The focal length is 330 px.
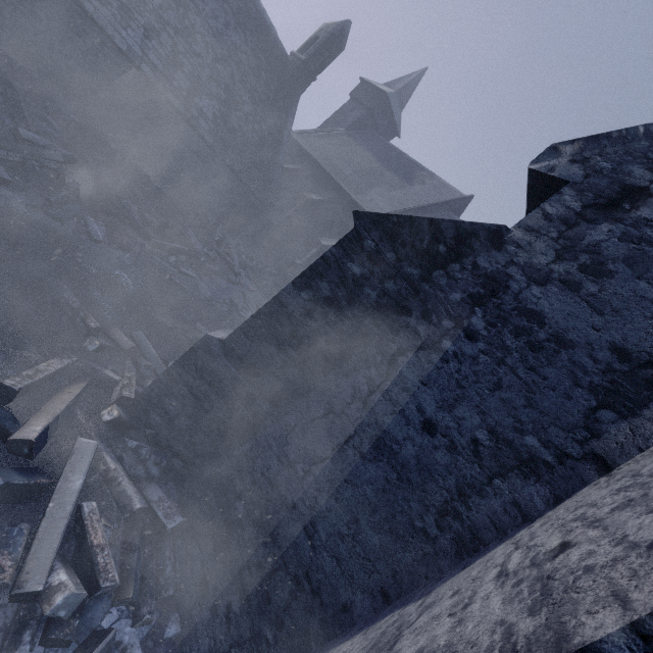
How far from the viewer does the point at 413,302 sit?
411 cm

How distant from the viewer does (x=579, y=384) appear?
305cm

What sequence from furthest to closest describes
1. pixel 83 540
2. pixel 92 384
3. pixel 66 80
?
pixel 66 80 > pixel 92 384 > pixel 83 540

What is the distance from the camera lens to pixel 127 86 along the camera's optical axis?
40.2ft

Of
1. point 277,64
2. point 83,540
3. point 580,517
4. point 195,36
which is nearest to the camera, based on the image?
point 580,517

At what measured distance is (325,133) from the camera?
2752 centimetres

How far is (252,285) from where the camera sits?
53.3 feet

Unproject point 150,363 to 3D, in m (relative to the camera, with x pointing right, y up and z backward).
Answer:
(-2.99, -0.63, -5.55)

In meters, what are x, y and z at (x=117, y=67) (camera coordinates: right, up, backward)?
(-7.53, 9.34, -11.79)

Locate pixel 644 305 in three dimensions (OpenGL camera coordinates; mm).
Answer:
(2956, 195, -3037)

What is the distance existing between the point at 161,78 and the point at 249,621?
16666 mm

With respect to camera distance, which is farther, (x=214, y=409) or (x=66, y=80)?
(x=66, y=80)

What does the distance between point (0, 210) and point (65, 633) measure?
6.18 metres

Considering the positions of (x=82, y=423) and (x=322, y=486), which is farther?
(x=82, y=423)

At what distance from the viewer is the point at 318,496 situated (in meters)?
3.77

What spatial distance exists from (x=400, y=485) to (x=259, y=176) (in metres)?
17.3

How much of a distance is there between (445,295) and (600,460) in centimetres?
212

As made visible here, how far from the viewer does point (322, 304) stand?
13.9 ft

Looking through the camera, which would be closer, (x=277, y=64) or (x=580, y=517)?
(x=580, y=517)

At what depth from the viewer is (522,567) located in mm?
1691

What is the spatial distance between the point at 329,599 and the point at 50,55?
1677 centimetres

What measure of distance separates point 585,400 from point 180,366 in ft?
15.3

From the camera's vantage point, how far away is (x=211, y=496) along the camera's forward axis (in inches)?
175
